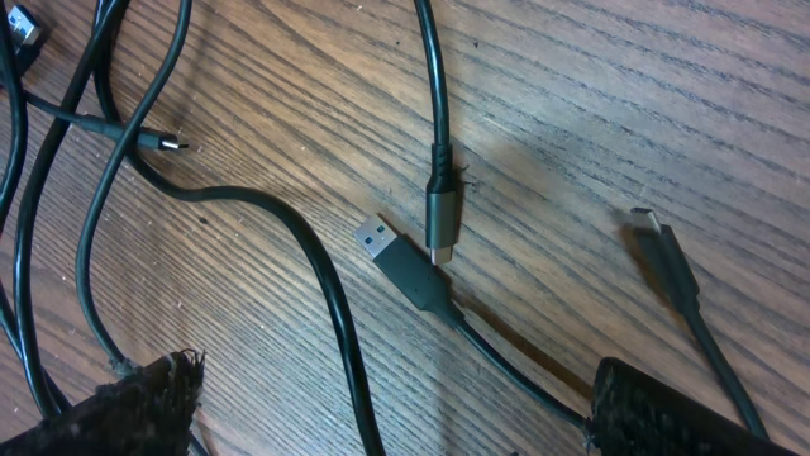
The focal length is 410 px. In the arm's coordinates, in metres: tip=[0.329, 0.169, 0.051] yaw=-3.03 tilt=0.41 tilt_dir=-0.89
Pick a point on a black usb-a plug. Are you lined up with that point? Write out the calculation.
Black usb-a plug: at (406, 266)
Going straight down, the gripper lands at: (435, 313)
Error right in the image ≈ -0.010 m
Error up in the image ≈ 0.015 m
Image right, in the arm's axes = (cos(yaw), sin(yaw)) = (cos(-3.03), sin(-3.03)) = (-0.994, -0.111)
Image up, in the arm's axes = (-sin(yaw), cos(yaw)) = (0.111, -0.994)
Move = error right * image right + error up * image up = -0.010 * (-0.994, -0.111) + 0.015 * (0.111, -0.994) = (0.012, -0.014) m
Target = tip + move = (0.329, 0.169) + (0.012, -0.014) = (0.341, 0.155) m
Distance to move = sqrt(0.012^2 + (-0.014)^2) = 0.018 m
Lined up (within 0.02 m)? 0.018 < 0.02, so yes
